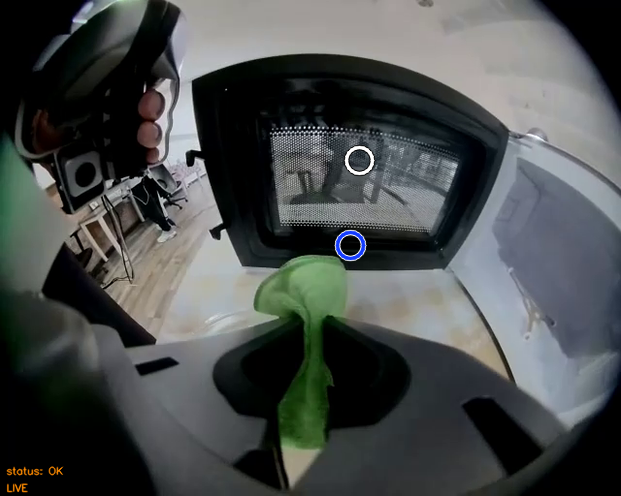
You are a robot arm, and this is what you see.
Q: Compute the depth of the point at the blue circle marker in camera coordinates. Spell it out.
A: one hundred eighty-six millimetres
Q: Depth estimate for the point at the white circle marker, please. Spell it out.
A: one hundred twenty-nine millimetres
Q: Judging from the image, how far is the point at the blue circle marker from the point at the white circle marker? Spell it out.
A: one hundred two millimetres
